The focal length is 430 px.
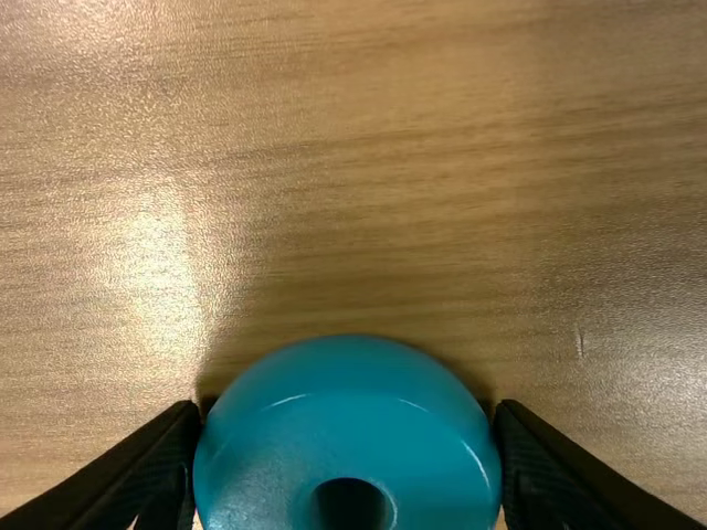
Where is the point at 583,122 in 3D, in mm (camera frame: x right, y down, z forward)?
(46, -28, 82)

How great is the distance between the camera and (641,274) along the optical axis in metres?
0.09

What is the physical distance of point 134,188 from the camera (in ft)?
0.29

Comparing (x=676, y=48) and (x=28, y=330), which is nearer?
(x=676, y=48)

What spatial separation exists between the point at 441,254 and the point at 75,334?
0.277ft

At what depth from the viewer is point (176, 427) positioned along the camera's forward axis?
80mm

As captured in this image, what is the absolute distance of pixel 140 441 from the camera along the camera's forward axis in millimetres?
72

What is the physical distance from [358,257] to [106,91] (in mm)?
59

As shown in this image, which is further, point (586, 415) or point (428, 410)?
point (586, 415)

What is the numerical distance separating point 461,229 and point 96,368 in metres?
0.09

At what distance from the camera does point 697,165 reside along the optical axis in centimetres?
8.3

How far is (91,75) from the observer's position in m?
0.08

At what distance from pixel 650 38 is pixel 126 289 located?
0.378ft

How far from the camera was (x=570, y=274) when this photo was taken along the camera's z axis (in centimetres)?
9.0

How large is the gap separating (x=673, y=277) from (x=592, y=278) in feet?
0.06

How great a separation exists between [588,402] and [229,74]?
106 mm

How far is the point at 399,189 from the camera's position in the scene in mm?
86

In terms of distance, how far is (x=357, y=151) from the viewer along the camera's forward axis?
0.08 meters

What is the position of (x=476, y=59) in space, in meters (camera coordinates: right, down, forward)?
(0.024, -0.039, 0.079)

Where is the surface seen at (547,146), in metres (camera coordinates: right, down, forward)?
(0.039, -0.024, 0.083)
